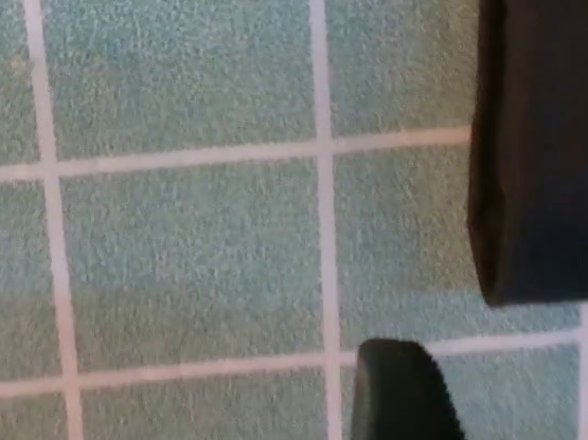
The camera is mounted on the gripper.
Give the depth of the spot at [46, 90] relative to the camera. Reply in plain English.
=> Relative to the camera, the spot at [46, 90] sits at a depth of 0.163 m.
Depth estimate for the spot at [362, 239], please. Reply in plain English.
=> The spot at [362, 239] sits 0.180 m from the camera.
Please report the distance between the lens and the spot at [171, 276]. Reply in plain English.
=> Measured from the camera, the spot at [171, 276] is 0.177 m away.
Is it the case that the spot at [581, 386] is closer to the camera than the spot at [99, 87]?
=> no
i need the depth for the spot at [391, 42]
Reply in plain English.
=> The range from the camera to the spot at [391, 42] is 0.172 m.
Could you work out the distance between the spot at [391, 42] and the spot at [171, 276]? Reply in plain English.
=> The spot at [171, 276] lies at a distance from the spot at [391, 42] of about 0.058 m.
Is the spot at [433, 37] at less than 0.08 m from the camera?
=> no
